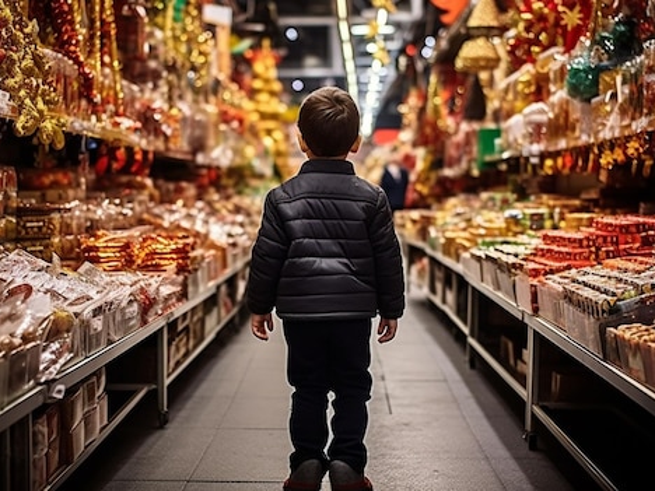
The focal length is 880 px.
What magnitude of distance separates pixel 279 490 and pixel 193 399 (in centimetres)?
160

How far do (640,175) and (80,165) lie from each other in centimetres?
322

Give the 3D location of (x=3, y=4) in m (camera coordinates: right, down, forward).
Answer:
(-1.14, -0.85, 3.07)

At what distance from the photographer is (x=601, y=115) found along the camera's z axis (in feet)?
13.8

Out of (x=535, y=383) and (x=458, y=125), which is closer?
(x=535, y=383)

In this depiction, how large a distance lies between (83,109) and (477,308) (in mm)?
2721

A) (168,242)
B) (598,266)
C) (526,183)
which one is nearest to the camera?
(598,266)

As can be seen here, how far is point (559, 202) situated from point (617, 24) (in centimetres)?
166

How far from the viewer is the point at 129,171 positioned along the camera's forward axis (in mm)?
6176

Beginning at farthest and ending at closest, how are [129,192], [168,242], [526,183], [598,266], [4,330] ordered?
1. [526,183]
2. [129,192]
3. [168,242]
4. [598,266]
5. [4,330]

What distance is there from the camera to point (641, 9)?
4.07m

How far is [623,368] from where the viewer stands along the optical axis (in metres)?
2.66

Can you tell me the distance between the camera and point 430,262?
8233 mm

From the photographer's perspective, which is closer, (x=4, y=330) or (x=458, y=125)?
(x=4, y=330)

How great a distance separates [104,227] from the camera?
4648 millimetres

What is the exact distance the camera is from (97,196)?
4.99m

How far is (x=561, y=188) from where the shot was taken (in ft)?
22.9

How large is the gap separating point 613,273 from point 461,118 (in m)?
5.38

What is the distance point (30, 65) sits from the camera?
10.8 ft

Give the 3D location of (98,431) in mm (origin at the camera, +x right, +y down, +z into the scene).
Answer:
(-857, 697, 3279)

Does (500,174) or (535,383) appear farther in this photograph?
(500,174)

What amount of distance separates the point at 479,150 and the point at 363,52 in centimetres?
1007

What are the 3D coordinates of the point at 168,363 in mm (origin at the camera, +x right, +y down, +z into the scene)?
(-801, 593, 4419)
